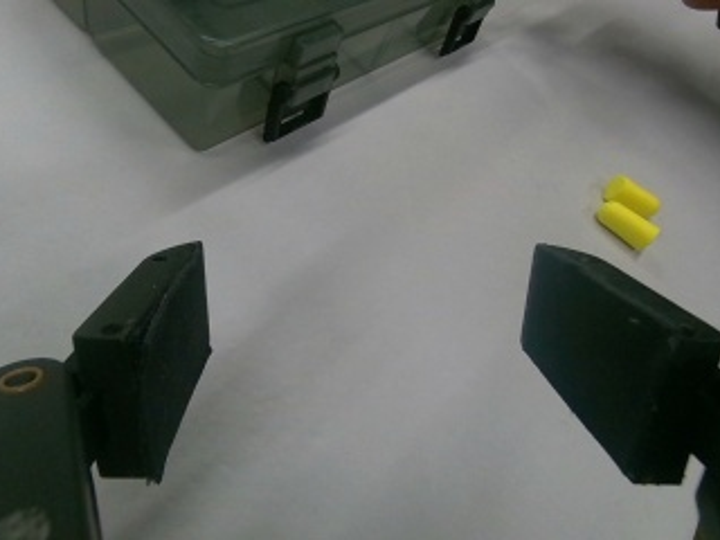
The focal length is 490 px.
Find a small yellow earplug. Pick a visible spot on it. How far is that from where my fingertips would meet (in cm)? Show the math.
Where the fingertips would meet: pixel (360, 279), depth ≈ 11.2 cm
Small yellow earplug: pixel (624, 221), depth ≈ 21.1 cm
Forward = object depth - fingertip depth = 21.1 - 11.2 = 9.9 cm
Right of the fingertips ≈ 12.4 cm
Down from the fingertips ≈ -2.3 cm
Total distance = √(forward² + right² + down²) = √(9.9² + 12.4² + (-2.3)²) = 16.0 cm
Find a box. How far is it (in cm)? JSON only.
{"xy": [235, 64], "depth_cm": 13.8}
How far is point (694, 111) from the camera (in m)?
0.30
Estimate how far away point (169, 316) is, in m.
0.07
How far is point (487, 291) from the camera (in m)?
0.18
